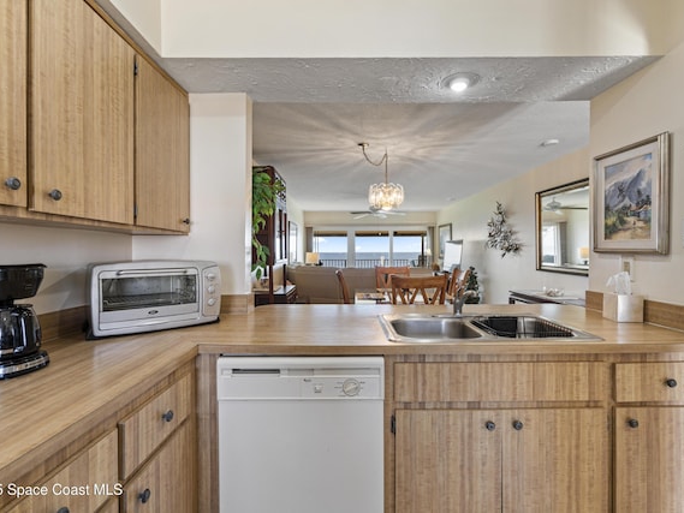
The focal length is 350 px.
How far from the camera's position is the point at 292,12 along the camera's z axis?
1.55 m

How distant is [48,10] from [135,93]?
406 mm

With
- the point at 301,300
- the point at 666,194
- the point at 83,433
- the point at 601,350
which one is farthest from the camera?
the point at 301,300

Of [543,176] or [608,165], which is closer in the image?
[608,165]

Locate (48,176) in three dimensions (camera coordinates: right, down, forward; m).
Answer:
(-0.84, -0.23, 1.01)

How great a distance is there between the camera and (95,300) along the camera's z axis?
1.34m

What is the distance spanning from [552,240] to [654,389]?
304cm

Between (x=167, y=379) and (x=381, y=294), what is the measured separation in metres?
3.00

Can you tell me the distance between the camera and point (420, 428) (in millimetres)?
1322

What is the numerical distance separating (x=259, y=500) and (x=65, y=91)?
60.0 inches

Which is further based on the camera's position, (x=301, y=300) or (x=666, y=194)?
(x=301, y=300)

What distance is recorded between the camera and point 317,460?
1.30 m

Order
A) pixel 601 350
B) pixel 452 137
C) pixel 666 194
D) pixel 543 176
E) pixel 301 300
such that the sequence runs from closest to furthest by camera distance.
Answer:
pixel 601 350 → pixel 666 194 → pixel 452 137 → pixel 543 176 → pixel 301 300

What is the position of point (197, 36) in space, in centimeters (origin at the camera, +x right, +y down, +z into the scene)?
(-64, -98, 156)

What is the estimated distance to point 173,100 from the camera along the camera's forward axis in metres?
1.71

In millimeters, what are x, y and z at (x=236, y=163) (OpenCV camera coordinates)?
(-568, -496, 1876)

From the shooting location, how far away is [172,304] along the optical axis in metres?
1.57

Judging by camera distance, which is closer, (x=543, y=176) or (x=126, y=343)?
(x=126, y=343)

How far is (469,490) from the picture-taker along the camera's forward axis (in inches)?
51.8

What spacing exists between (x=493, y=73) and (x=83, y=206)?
1.80m

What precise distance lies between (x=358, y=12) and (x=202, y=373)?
1658 millimetres

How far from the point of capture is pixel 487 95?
1.88 m

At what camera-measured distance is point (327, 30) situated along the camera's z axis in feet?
5.05
